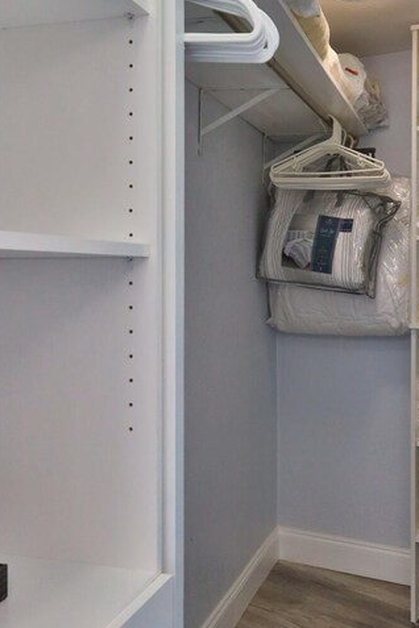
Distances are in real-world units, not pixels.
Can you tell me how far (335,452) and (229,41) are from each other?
7.63 feet

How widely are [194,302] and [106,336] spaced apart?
1243mm

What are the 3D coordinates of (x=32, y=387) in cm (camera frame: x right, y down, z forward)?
(-28, 12, 120)

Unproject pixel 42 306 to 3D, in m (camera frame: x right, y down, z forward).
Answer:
(-0.26, -0.01, 1.19)

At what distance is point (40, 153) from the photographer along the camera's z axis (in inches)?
46.5

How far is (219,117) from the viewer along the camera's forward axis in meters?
2.52

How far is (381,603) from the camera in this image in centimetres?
292

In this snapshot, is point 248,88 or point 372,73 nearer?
point 248,88

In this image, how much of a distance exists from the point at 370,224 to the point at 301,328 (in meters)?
0.55

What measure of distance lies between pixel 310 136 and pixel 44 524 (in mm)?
2275

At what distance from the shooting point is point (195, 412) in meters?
2.40

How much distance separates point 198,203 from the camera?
2408 millimetres

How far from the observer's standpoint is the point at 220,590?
8.70ft

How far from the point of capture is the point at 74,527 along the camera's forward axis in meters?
1.19

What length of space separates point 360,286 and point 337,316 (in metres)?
0.25

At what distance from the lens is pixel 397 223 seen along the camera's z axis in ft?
9.69

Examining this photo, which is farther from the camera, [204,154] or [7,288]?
[204,154]

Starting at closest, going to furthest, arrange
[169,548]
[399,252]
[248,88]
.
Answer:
[169,548] < [248,88] < [399,252]

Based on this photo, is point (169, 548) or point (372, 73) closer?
point (169, 548)

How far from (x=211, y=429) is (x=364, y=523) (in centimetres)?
106

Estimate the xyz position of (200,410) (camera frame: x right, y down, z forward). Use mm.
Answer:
(-26, 313, 2452)

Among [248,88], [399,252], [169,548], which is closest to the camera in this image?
[169,548]

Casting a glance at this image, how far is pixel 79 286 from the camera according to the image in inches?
45.9
